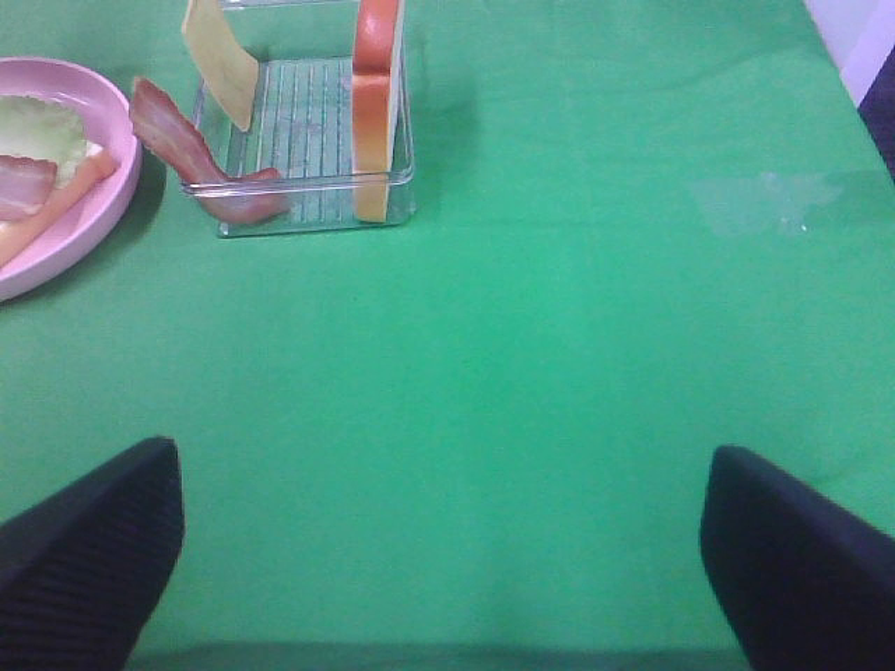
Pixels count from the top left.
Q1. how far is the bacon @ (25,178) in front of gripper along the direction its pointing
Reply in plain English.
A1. Around 33.1 centimeters forward.

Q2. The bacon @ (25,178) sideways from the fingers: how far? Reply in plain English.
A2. Probably 24.8 centimeters to the left.

